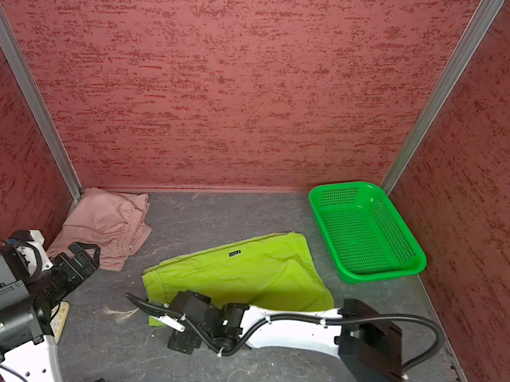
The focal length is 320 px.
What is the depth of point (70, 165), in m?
1.172
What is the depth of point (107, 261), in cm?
101.2
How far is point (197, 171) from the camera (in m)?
1.198
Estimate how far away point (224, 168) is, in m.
1.183
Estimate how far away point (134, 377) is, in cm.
81.4
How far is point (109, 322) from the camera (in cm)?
90.4
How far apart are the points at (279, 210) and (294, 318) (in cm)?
68.6
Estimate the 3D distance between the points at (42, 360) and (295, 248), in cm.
81.0
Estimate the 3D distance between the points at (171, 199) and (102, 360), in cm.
59.4
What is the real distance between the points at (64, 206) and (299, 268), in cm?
87.1
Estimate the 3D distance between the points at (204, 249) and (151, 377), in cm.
40.8
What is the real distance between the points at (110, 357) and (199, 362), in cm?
23.4
